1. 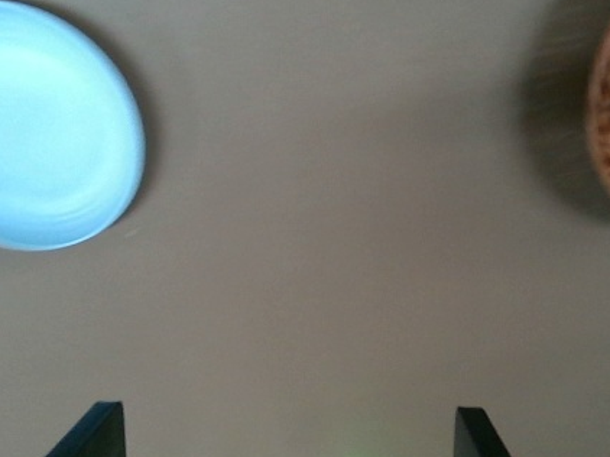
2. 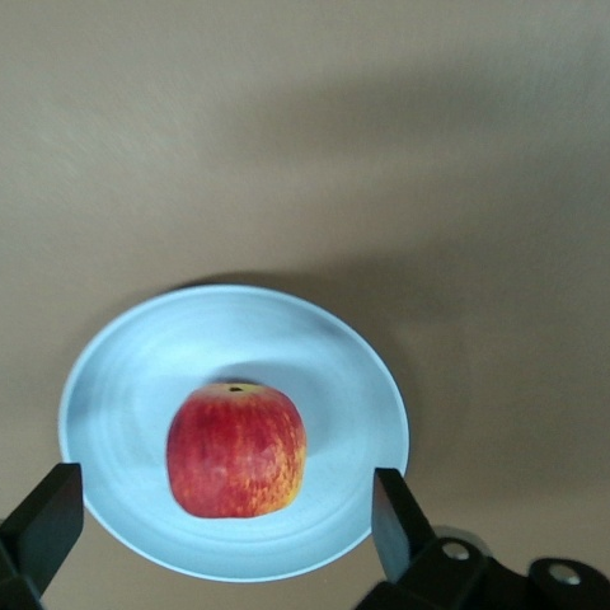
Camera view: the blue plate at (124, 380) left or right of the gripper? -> Left
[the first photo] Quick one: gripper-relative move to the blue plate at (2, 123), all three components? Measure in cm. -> 24.9 centimeters left / 12.0 centimeters up / 29.2 centimeters forward
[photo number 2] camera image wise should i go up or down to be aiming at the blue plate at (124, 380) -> Up
